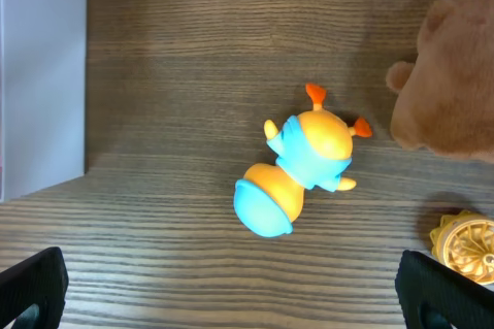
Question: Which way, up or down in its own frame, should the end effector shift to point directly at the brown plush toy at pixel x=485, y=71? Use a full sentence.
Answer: In the gripper's frame, pointing straight at the brown plush toy at pixel x=485, y=71 requires the gripper to move up.

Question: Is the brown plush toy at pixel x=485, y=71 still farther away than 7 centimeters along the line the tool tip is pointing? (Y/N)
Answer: Y

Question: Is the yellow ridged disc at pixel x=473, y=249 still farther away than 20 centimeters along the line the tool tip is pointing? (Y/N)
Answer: N

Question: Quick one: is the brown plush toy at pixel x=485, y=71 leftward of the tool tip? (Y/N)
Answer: N

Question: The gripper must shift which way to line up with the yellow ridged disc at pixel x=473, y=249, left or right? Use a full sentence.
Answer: From the hand's current position, the yellow ridged disc at pixel x=473, y=249 is to the right.

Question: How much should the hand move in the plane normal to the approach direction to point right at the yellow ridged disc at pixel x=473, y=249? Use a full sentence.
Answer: Aligning the claw with the yellow ridged disc at pixel x=473, y=249 in the gripper frame takes 17.4 centimeters to the right and 10.0 centimeters down.

